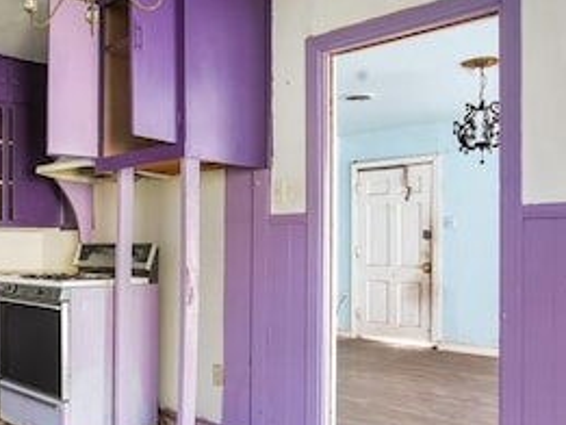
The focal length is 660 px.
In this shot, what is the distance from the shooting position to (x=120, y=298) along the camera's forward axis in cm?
349

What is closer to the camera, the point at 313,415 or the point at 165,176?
the point at 313,415

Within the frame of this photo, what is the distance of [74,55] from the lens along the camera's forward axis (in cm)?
347

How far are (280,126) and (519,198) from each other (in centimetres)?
121

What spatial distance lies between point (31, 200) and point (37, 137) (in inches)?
18.4

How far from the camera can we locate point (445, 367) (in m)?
6.08

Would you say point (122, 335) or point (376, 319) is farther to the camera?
point (376, 319)

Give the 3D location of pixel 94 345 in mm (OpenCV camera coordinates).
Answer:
(-1039, 732, 3429)

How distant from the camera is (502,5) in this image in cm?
276

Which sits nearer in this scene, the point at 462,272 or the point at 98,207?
the point at 98,207

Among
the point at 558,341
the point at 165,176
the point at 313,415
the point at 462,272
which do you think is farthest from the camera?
the point at 462,272

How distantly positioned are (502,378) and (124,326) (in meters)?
1.89

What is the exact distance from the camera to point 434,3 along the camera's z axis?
115 inches

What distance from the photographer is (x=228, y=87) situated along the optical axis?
128 inches

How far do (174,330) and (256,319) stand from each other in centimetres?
66

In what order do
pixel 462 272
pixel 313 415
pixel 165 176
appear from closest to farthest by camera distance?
pixel 313 415, pixel 165 176, pixel 462 272

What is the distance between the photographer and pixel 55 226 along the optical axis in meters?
4.68

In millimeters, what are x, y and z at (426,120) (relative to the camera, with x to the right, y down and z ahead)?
(1432, -951, 7432)

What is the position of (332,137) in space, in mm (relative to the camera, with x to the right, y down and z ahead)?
(214, -357, 3336)

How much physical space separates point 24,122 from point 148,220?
127 centimetres

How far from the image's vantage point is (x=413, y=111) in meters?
6.98

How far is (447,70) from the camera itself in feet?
18.1

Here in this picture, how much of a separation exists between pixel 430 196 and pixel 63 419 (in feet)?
17.4
